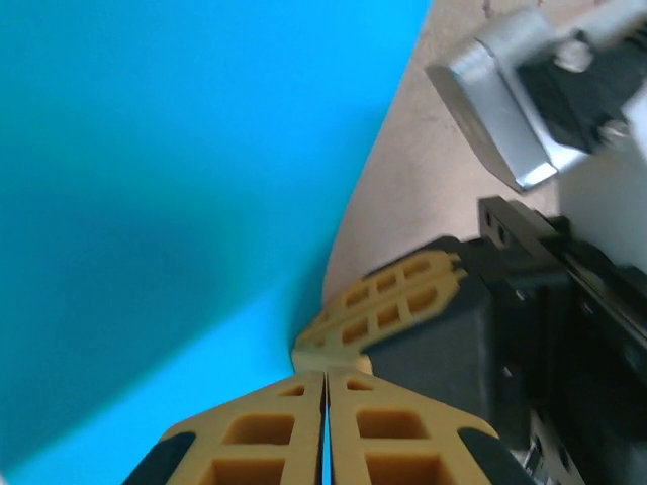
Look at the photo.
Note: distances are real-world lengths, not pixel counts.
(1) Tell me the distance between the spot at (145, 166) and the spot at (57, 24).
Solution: Looks like 3.3cm.
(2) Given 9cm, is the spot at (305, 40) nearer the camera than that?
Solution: no
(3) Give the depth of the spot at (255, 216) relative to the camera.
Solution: That's 12.3cm.
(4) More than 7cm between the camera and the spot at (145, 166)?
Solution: yes
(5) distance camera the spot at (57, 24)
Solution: Roughly 8.0cm from the viewpoint.
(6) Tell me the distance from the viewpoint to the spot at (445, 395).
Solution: 11.3cm, roughly.
